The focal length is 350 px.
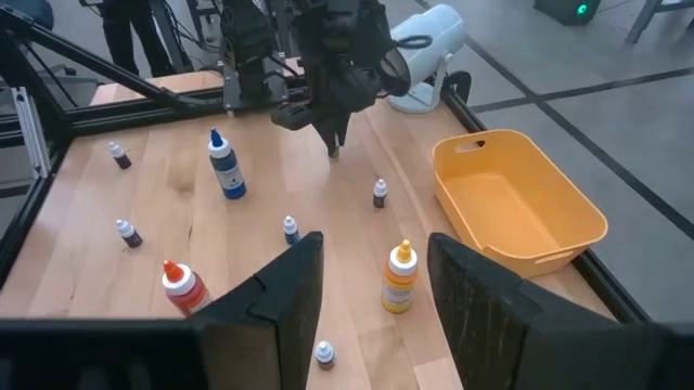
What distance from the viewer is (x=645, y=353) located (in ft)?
0.121

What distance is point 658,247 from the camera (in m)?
1.412

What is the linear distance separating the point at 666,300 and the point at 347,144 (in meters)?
1.402

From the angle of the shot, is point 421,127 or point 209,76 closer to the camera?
point 421,127

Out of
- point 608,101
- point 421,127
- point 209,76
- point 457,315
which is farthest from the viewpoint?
point 608,101

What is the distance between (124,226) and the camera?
0.453m

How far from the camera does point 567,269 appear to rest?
1.440 feet

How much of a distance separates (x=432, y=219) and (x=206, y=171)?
1.212 ft

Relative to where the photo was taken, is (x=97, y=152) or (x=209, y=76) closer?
(x=97, y=152)

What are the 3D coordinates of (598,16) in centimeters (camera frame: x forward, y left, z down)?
(299.0, -216.4, -150.9)

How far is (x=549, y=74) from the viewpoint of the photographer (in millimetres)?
2411

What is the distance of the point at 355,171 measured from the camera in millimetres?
572

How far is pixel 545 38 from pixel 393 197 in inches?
118.28

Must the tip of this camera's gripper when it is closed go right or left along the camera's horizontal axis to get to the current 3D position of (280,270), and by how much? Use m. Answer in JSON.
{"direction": "left", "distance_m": 0.025}

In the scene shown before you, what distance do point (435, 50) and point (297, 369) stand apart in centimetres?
61.0

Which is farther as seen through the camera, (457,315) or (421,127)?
(421,127)

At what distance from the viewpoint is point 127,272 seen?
0.453 meters

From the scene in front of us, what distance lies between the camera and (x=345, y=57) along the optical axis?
1.449 feet

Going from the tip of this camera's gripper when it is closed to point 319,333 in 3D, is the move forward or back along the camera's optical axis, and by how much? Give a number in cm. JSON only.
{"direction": "forward", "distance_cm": 28.5}

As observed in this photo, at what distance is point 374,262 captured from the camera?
1.489 ft

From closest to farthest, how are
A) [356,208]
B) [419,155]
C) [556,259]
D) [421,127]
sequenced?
[556,259] → [356,208] → [419,155] → [421,127]

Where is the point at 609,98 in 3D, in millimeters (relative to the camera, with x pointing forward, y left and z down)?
(2178, -1650, -589)

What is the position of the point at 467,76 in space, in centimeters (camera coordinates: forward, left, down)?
(71.2, -24.7, -23.5)

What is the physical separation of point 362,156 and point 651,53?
3.068m

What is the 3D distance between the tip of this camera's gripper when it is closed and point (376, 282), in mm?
341

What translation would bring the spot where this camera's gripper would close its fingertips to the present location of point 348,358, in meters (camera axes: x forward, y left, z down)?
(0.265, 0.008, 0.159)

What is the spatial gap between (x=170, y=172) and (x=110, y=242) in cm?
14.4
